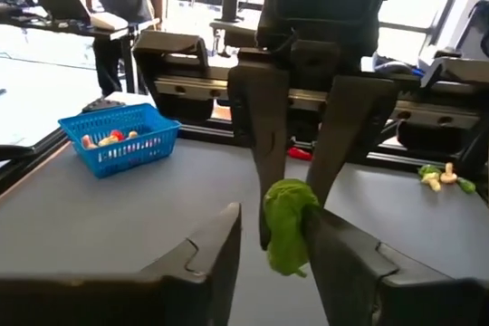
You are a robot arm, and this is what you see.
> How far left/right must the TCP travel to sit in line with the blue basket @ <111, 158>?
A) right 0.208 m
B) left 0.208 m
B
> Give me the depth of the blue basket @ <111, 158>.
A) 1.718 m
B) 0.422 m
C) 0.851 m
B
> The red chili pepper @ <298, 154> sits on which side of the fingers, left or right?
A) right
B) left
A
> How far in front of the tool tip does the red chili pepper @ <298, 154> sit along the gripper's axis, ignoring sideways offset?
A) 0.417 m
B) 0.245 m
A
